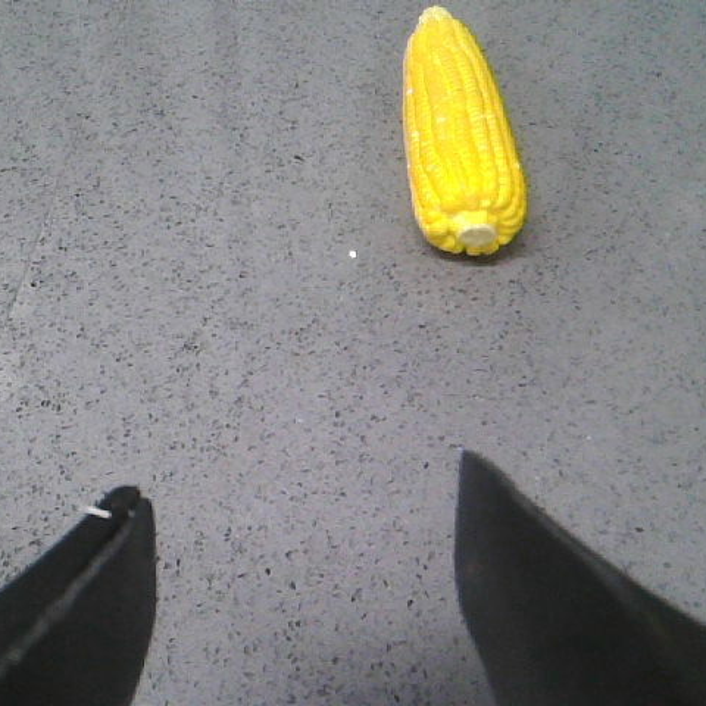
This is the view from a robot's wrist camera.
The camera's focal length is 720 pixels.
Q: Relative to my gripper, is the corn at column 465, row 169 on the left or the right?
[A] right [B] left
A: A
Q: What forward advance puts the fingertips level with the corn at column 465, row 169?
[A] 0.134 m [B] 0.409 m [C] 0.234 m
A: C
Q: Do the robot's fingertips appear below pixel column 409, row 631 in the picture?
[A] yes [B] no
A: B
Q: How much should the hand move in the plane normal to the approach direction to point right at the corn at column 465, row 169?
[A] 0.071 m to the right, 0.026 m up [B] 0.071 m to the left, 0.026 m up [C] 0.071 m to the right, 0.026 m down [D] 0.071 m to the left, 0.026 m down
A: A
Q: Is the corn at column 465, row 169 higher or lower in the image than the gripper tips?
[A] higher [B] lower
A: A
